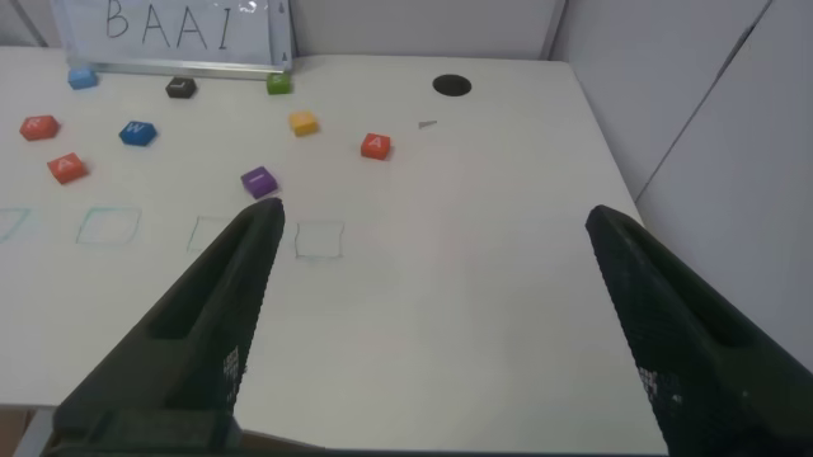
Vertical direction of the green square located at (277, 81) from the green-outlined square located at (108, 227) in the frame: up
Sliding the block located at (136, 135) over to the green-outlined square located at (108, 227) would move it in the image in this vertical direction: down.
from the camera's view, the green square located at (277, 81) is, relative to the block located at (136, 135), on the right.
